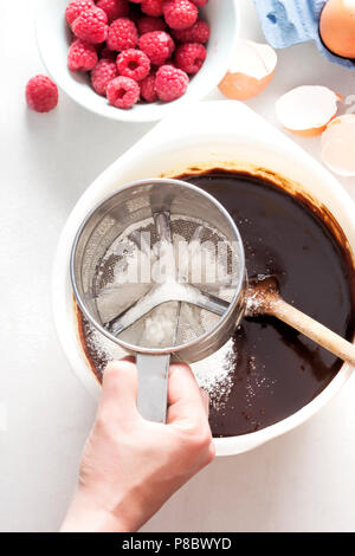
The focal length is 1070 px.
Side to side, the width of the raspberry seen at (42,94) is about 2.1cm.
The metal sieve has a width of 10.3cm.
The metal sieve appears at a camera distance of 63.5cm.
